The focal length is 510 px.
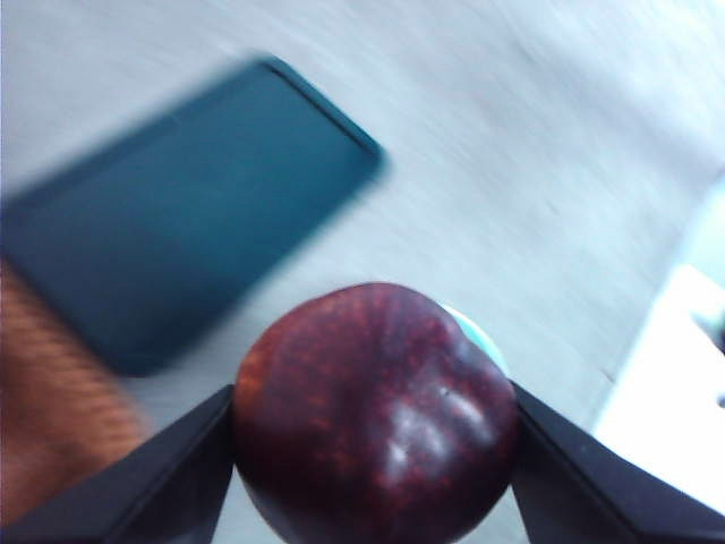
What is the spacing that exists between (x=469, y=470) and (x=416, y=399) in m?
0.01

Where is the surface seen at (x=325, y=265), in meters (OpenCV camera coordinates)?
(-0.035, -0.005, 0.396)

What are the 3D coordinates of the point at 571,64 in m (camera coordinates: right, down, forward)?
(0.221, -0.230, 0.570)

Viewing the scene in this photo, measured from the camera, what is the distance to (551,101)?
53.7 cm

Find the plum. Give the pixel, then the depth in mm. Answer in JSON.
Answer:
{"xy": [374, 423], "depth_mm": 82}

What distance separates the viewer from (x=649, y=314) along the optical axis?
0.46 metres

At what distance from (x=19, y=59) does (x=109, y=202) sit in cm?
15.1

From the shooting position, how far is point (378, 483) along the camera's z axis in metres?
0.08

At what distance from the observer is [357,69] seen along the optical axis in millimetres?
486

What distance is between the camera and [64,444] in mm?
289

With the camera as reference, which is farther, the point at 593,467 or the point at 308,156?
the point at 308,156

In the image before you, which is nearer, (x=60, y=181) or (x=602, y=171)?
(x=60, y=181)

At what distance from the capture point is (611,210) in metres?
0.50

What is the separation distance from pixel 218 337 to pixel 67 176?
158 millimetres

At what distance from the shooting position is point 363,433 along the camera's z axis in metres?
0.08

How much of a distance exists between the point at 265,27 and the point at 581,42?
0.36 metres

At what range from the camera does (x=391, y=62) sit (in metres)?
0.50

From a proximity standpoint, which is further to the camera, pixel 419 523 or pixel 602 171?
pixel 602 171
